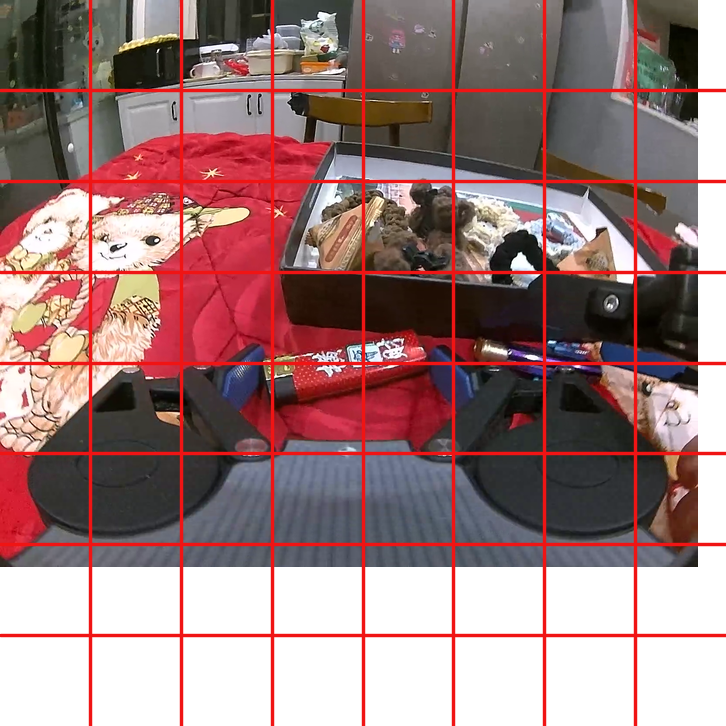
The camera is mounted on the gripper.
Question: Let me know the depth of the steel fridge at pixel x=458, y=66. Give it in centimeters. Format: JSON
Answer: {"value_cm": 110.3}

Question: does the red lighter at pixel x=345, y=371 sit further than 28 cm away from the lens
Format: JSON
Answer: {"value": false}

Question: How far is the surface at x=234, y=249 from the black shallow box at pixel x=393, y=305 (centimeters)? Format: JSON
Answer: {"value_cm": 13.7}

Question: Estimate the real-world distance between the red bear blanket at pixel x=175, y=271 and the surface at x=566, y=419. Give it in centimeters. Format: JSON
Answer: {"value_cm": 23.7}

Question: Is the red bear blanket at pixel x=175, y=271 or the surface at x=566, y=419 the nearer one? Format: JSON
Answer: {"value": "surface at x=566, y=419"}

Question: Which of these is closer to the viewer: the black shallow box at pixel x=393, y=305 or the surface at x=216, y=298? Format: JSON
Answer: {"value": "black shallow box at pixel x=393, y=305"}

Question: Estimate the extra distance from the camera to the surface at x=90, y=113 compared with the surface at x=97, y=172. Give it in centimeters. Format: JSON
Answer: {"value_cm": 99.0}

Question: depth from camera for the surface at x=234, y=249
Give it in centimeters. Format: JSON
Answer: {"value_cm": 24.0}

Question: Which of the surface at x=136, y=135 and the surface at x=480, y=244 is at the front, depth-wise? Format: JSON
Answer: {"value": "surface at x=480, y=244"}

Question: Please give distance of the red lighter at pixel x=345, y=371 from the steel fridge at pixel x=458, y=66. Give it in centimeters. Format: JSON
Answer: {"value_cm": 139.7}

